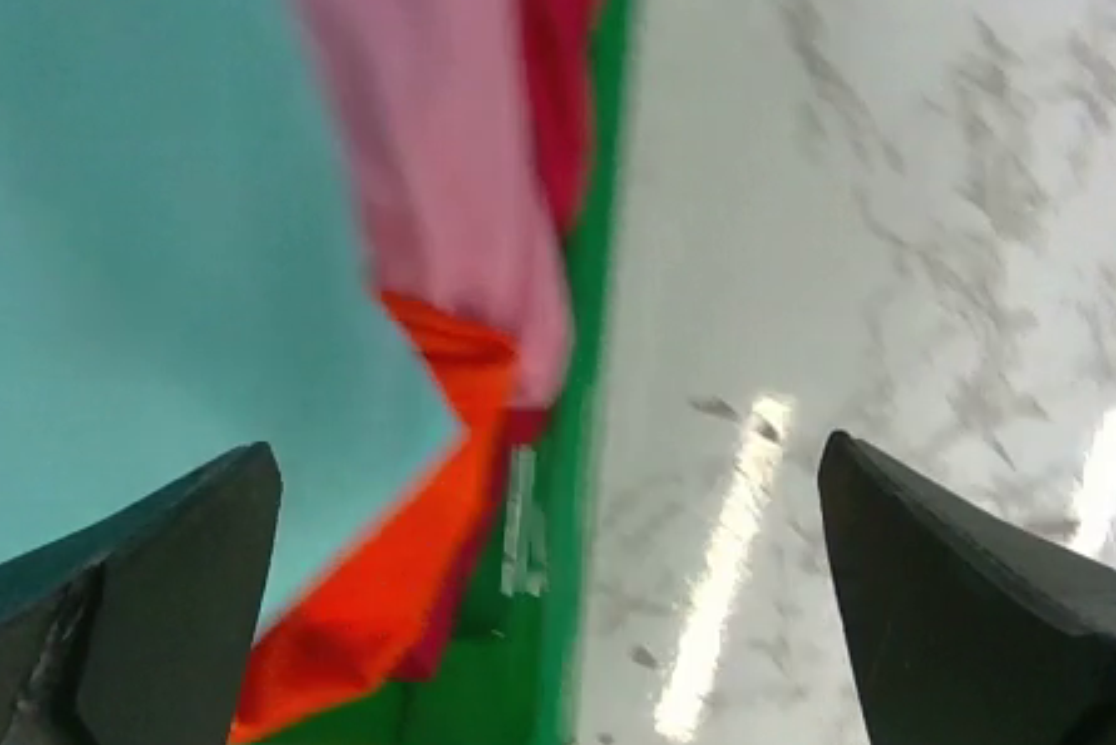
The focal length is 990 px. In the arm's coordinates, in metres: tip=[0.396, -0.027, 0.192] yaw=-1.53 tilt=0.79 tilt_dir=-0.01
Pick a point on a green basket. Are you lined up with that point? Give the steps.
Green basket: pixel (487, 723)
Where the gripper would land if it went straight down: (529, 380)
Offset right in the picture ≈ -0.012 m
Offset up in the picture ≈ -0.108 m
Picture right, in the arm's axes = (cos(yaw), sin(yaw)) = (cos(-1.53), sin(-1.53)) = (0.041, -0.999)
Picture up, in the arm's axes = (-sin(yaw), cos(yaw)) = (0.999, 0.041)
Move = offset right × picture right + offset up × picture up = -0.012 × (0.041, -0.999) + (-0.108) × (0.999, 0.041) = (-0.108, 0.008) m
Goal = tip + move = (0.396, -0.027) + (-0.108, 0.008) = (0.288, -0.019) m
Length of the move = √((-0.108)² + 0.008²) = 0.108 m
Lined up (within 0.02 m)? 0.108 ≥ 0.02, so no
